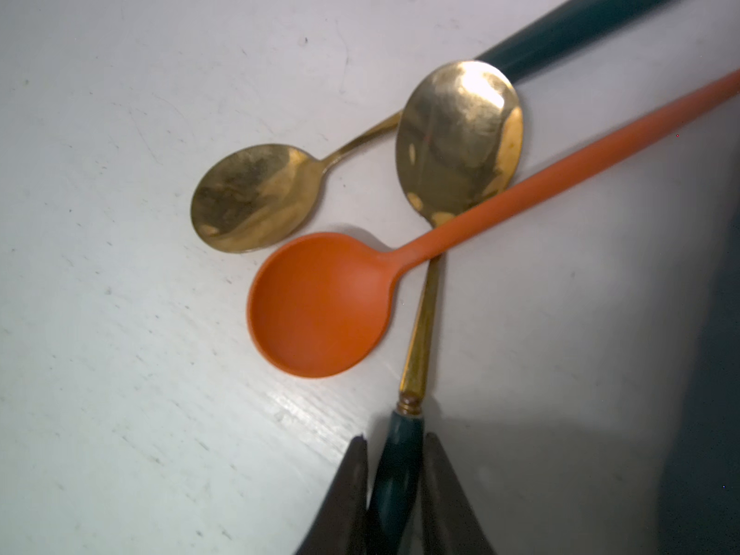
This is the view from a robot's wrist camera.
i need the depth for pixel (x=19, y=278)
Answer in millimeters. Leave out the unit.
124

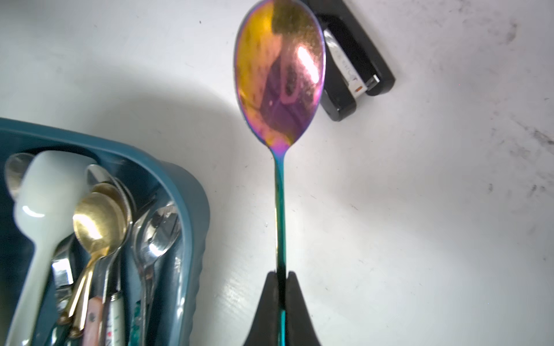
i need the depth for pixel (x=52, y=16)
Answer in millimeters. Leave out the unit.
158

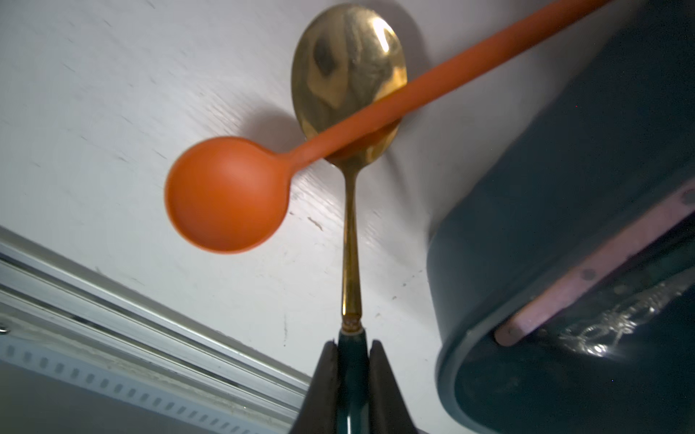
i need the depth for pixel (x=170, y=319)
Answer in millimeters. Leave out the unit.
170

